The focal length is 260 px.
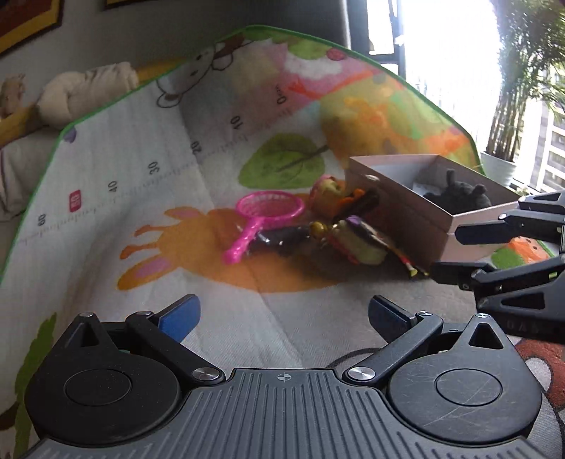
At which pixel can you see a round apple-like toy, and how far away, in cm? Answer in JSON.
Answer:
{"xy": [326, 190], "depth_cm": 32.4}

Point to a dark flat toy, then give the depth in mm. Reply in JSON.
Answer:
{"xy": [279, 240], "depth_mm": 278}

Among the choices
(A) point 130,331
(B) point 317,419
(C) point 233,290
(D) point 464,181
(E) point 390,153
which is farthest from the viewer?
(E) point 390,153

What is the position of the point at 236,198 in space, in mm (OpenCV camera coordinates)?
(-75, -54, 414)

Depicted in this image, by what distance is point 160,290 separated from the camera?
21.8 cm

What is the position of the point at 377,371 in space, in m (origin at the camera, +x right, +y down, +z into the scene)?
(0.026, 0.038, 0.062)

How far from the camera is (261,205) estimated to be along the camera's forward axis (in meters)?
0.328

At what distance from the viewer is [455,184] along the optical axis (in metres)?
0.270

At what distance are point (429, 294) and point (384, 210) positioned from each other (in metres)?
0.115

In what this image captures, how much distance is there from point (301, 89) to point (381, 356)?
50.9cm

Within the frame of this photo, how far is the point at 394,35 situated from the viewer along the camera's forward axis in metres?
2.149

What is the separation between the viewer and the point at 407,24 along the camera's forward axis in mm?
2036

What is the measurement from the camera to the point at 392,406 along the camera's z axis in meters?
0.047

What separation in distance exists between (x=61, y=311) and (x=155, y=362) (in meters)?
0.328

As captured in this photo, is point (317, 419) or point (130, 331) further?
point (130, 331)

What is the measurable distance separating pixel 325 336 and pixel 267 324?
0.150ft

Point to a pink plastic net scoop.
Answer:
[270,208]

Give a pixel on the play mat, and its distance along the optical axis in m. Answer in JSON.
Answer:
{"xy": [106, 183], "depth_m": 0.482}

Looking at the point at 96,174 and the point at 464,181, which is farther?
the point at 96,174

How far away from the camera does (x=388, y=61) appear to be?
2.396 m

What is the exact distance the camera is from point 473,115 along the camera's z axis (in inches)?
76.44
